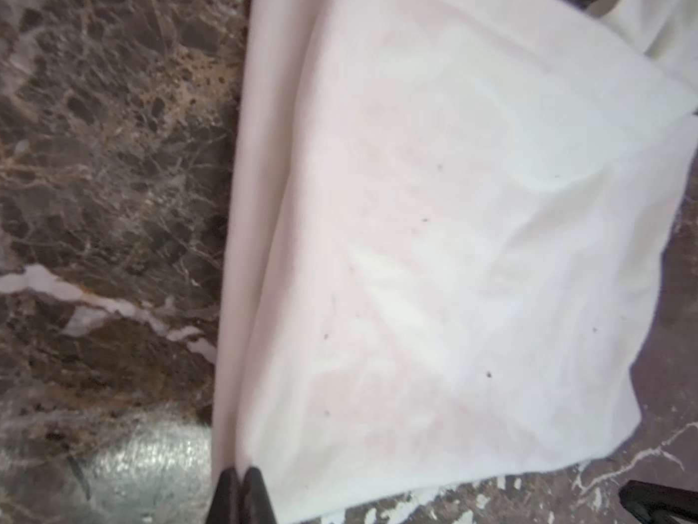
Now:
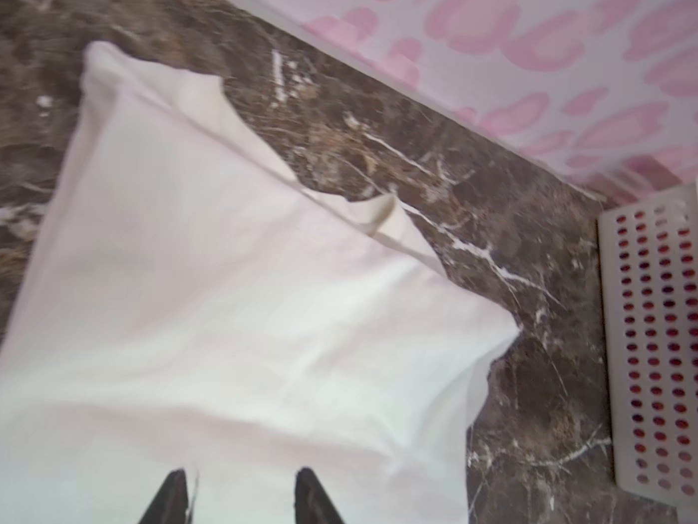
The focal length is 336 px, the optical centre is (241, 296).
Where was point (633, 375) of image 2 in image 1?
out of view
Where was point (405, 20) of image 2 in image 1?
out of view
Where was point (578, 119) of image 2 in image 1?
out of view
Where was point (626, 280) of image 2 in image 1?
out of view
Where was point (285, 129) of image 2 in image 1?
out of view
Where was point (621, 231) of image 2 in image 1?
out of view
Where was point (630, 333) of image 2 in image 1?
out of view
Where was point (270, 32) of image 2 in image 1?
out of view
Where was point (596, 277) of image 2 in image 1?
out of view
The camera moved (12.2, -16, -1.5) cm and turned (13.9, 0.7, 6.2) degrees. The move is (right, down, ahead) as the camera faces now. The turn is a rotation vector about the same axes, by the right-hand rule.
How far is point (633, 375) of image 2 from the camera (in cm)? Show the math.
In image 1: out of view, so can't triangulate
Depth by eye ≈ 37.9 cm
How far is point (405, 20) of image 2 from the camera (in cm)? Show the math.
In image 1: out of view, so can't triangulate
Depth by eye ≈ 28.1 cm
